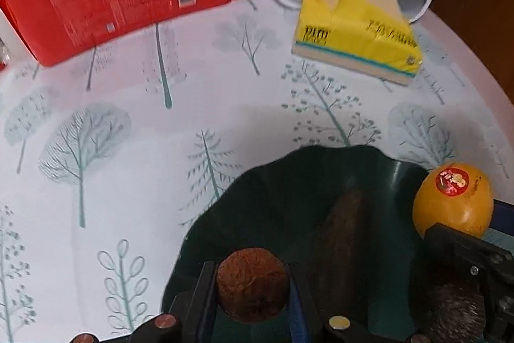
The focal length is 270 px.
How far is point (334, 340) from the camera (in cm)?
6.8
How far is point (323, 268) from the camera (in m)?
0.14
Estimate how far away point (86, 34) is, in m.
0.24
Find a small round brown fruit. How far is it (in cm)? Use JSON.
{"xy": [252, 280], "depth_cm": 9.9}
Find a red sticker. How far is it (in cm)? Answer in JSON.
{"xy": [452, 180], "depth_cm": 11.6}
